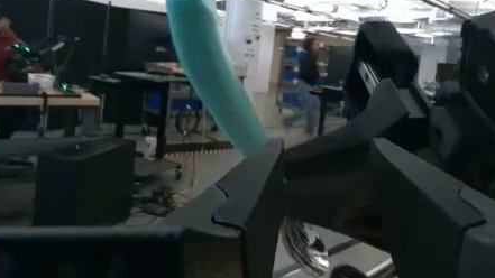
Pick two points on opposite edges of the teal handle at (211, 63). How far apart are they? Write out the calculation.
Real size ≈ 1.3 cm
Endpoints: (185, 74), (227, 58)
Size in the image = sqrt((227 - 185)^2 + (74 - 58)^2) = 45 px
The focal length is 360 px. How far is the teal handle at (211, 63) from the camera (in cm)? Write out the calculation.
Depth = focal length * real size / size in the image = 360 * 1.3 / 45 = 10.4 cm
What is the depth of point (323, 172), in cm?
16.0
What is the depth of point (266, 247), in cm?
7.8
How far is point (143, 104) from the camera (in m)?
3.452
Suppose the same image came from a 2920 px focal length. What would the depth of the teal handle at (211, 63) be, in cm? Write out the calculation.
Depth = focal length * real size / size in the image = 2920 * 1.3 / 45 = 84.4 cm
